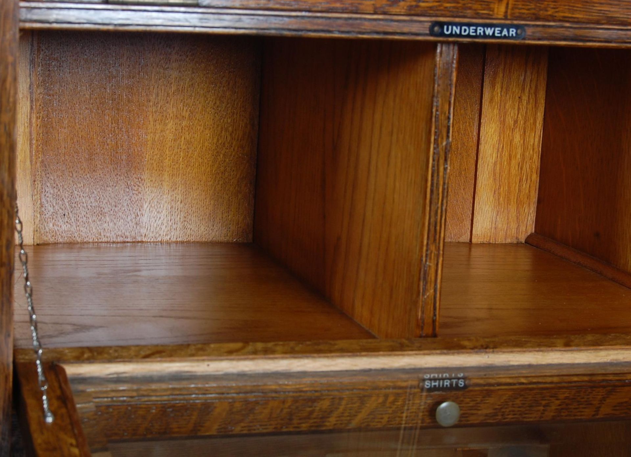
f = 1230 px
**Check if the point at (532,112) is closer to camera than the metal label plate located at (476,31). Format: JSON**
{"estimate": false}

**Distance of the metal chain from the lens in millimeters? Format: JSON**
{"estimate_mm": 768}

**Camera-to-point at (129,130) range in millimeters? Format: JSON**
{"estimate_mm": 1099}

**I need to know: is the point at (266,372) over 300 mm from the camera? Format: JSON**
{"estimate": true}

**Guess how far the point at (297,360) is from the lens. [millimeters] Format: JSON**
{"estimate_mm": 815}

